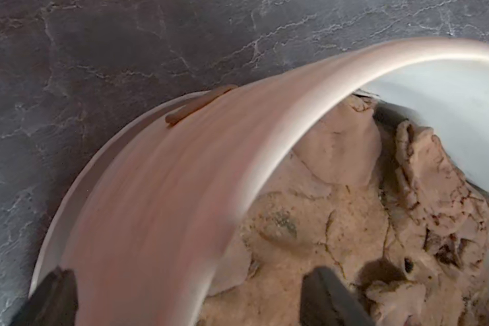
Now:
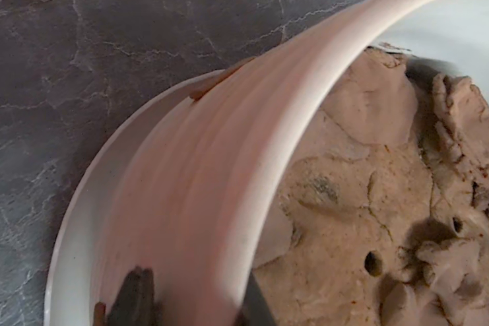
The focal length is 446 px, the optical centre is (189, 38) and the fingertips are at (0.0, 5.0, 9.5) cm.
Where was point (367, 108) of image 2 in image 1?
[333, 149]
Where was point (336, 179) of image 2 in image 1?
[297, 214]
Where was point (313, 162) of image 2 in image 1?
[276, 196]
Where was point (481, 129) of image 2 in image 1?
[437, 179]
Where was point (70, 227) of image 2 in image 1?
[48, 253]
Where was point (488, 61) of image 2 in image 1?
[449, 115]
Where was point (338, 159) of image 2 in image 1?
[300, 195]
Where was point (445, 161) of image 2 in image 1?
[401, 205]
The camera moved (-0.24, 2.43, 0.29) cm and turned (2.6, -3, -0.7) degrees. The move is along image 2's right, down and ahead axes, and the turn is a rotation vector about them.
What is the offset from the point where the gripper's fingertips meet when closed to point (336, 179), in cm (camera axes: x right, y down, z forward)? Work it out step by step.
Match in image 1: (297, 214)
Lens distortion: small
Corrected for the turn = (297, 214) rotated by (-2.6, 3, 0.7) degrees = (322, 242)
Disparity in y = 242 - 179 = 63 px
Pixels from centre = 242 - 38 = 204 px
Depth = (focal length * move down - pixels from centre * move ahead) / disparity = (446 * 2.43 - 204 * 0.29) / 63 = (1083.78 - 59.16) / 63 = 1024.62 / 63 = 16.3 cm
Right of the camera ≈ 5.4 cm
Down from the camera ≈ 4.8 cm
Offset = (right, down, depth) - fingertips = (5.4, 4.8, 16.3) - (0.0, 5.0, 9.5) = (5.4, -0.2, 6.8) cm
Between the fingers? no
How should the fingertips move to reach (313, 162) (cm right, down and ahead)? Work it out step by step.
Match in image 1: (276, 196)
Lens distortion: small
Corrected for the turn = (276, 196) rotated by (-2.6, 3, 0.7) degrees = (300, 222)
Disparity in y = 222 - 162 = 60 px
Pixels from centre = 222 - 38 = 184 px
Depth = (focal length * move down - pixels from centre * move ahead) / disparity = (446 * 2.43 - 184 * 0.29) / 60 = (1083.78 - 53.36) / 60 = 1030.42 / 60 = 17.2 cm
Right of the camera ≈ 4.8 cm
Down from the camera ≈ 4.5 cm
Offset = (right, down, depth) - fingertips = (4.8, 4.5, 17.2) - (0.0, 5.0, 9.5) = (4.8, -0.5, 7.7) cm
Between the fingers? no
